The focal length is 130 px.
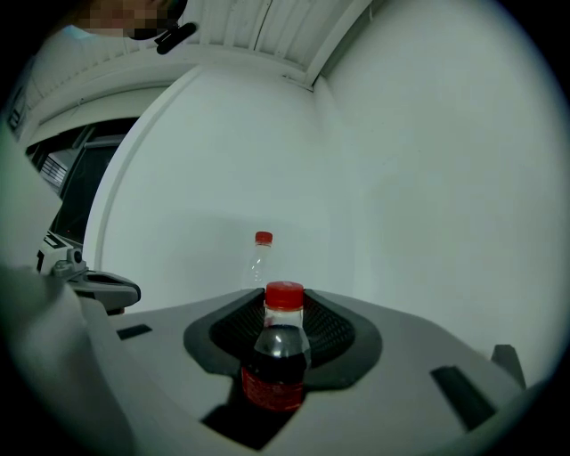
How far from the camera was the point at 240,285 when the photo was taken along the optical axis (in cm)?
41.1

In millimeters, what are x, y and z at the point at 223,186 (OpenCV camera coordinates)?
(-227, -146, 462)

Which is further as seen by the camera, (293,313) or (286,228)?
(286,228)

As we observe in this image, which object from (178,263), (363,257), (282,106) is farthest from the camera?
(282,106)

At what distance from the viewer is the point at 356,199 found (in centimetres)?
48.8

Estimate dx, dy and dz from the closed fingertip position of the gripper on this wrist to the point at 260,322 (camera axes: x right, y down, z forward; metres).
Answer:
(-0.012, 0.022, -0.017)

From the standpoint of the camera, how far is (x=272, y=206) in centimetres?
51.5

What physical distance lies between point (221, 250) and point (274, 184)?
0.327 meters

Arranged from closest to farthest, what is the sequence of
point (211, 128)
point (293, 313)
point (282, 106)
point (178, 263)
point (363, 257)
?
point (293, 313)
point (178, 263)
point (363, 257)
point (211, 128)
point (282, 106)

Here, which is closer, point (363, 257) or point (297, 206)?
point (363, 257)

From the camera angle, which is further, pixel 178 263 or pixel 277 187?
pixel 277 187

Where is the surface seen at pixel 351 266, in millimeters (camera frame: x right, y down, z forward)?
(241, 147, 447)

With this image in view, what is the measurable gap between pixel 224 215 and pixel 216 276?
0.670ft

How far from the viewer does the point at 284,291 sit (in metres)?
0.094

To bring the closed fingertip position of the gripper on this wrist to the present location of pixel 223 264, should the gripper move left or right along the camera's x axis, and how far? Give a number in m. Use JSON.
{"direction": "left", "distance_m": 0.190}

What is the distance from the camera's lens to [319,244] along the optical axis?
0.546 m

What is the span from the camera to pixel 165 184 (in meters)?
0.383

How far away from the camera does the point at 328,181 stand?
62.7 cm

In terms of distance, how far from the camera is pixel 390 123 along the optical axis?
0.363 m

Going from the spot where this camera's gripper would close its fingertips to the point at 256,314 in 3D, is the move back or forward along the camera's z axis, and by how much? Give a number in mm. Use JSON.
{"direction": "back", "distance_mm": 21}

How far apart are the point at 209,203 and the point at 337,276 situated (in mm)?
544

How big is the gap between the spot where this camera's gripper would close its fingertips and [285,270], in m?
0.384

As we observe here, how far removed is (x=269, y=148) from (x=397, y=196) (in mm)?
558

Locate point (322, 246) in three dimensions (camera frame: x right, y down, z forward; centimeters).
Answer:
(16.0, 8.5, 54.9)

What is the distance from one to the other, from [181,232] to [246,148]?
42.9 centimetres

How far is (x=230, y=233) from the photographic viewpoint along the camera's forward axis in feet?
1.432

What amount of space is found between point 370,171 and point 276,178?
0.386 m
